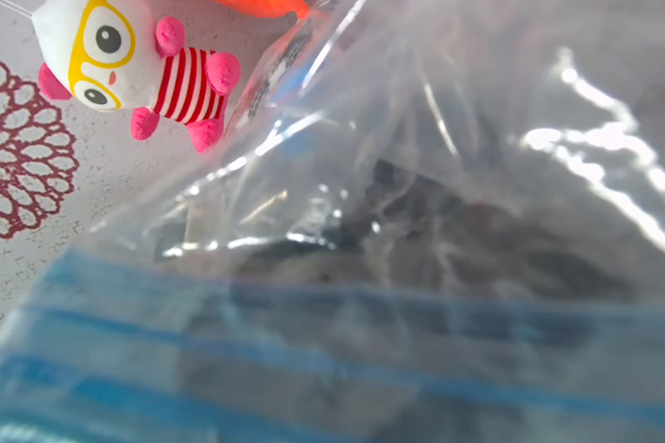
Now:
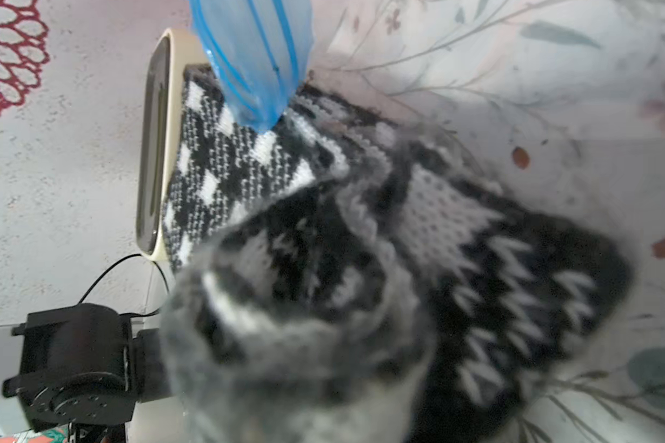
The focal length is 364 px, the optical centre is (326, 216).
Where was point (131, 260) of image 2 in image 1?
hidden
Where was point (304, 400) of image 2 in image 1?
moved
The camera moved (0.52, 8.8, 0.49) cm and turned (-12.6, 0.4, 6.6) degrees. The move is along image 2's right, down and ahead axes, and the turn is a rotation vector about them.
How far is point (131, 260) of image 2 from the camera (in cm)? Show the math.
Match in image 1: hidden, so can't triangulate
Depth by eye ≈ 64.2 cm
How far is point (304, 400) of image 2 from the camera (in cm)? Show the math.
Match in image 1: it moved, so can't triangulate
Depth by eye ≈ 5.5 cm
